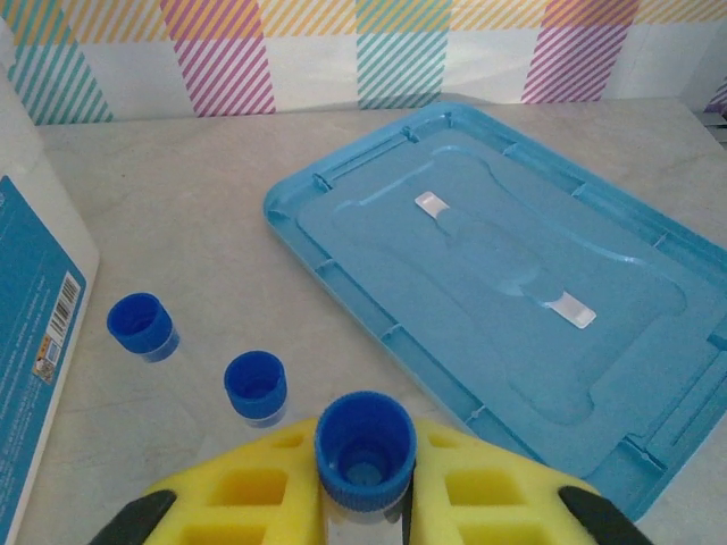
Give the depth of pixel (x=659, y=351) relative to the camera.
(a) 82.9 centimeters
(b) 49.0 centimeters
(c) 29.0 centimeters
(c) 29.0 centimeters
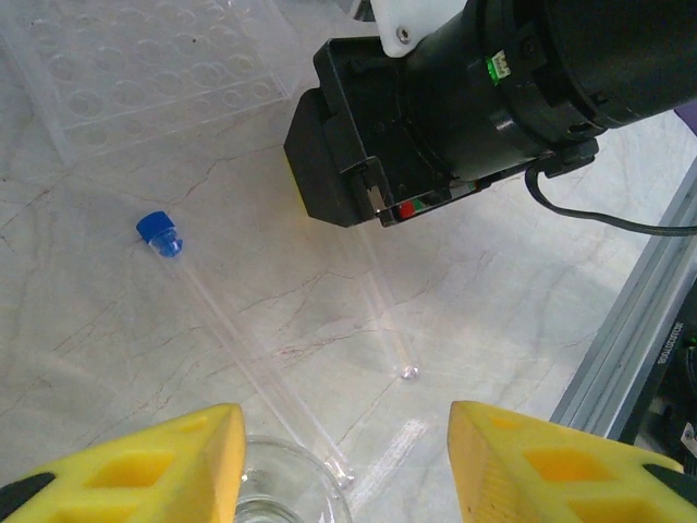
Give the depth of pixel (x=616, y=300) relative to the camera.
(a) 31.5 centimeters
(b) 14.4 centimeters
(a) 31.5 centimeters
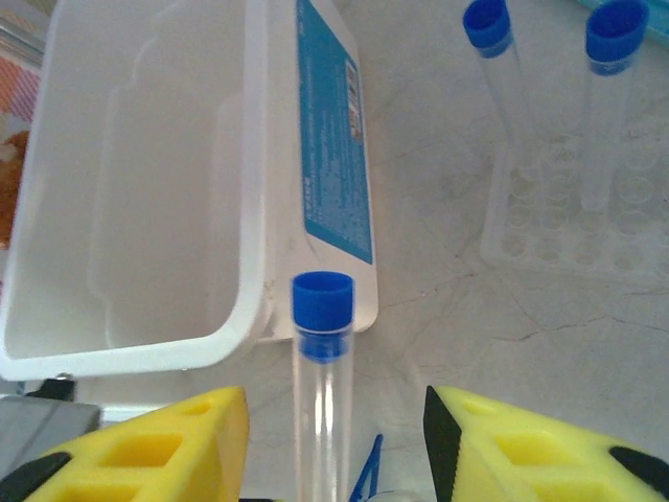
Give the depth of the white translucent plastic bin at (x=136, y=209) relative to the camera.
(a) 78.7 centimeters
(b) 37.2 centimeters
(b) 37.2 centimeters
